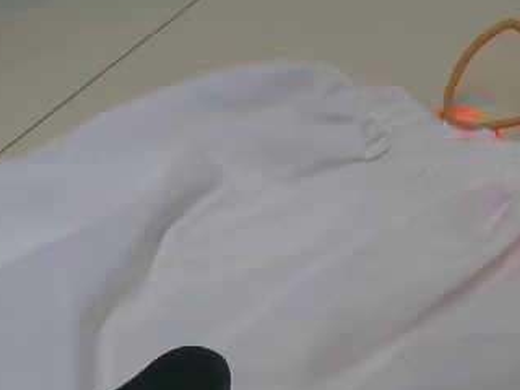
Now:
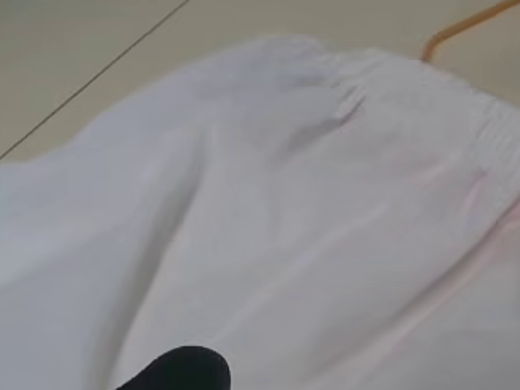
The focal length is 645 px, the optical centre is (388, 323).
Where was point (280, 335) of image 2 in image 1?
[284, 344]
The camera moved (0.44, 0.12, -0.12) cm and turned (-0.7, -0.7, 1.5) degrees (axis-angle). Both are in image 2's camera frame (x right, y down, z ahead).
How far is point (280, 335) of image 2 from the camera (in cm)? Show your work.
In image 1: (284, 344)
Lens distortion: small
With the camera's turn undone = (284, 344) rotated by (0.7, 0.7, -1.5) degrees = (293, 339)
Disparity in x = 293 - 280 = 13 px
Pixels from centre = 293 - 388 = -95 px
Depth = (focal length * move right - pixels from centre * move ahead) / disparity = (645 * 0.44 - (-95) * (-0.12)) / 13 = (283.8 - 11.4) / 13 = 272.4 / 13 = 21.0 cm
